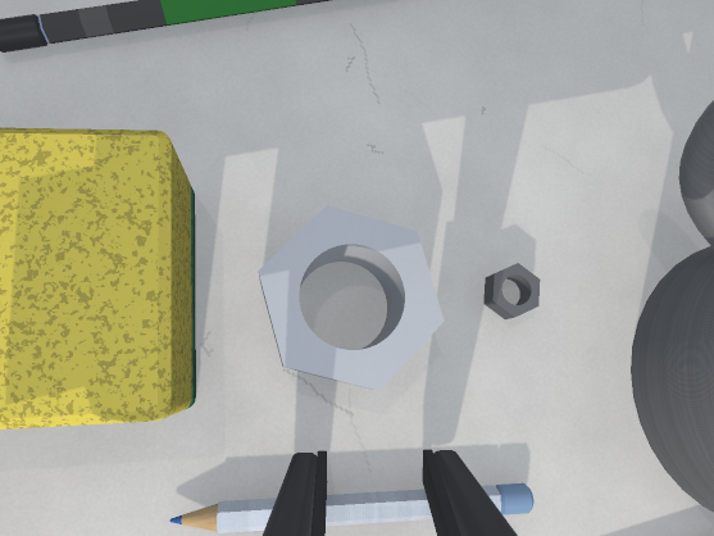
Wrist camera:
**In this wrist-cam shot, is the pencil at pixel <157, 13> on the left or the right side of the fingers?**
From what I can see, left.

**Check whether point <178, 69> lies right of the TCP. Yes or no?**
No.

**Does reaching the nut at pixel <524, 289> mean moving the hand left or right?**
Right for the nut at pixel <524, 289>.

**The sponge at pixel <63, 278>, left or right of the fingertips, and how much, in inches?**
Roughly 2.4 inches to the left.

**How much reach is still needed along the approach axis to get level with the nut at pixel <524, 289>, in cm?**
Still 2.1 centimeters.

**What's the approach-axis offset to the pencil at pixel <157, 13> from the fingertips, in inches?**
1.3 inches ahead.

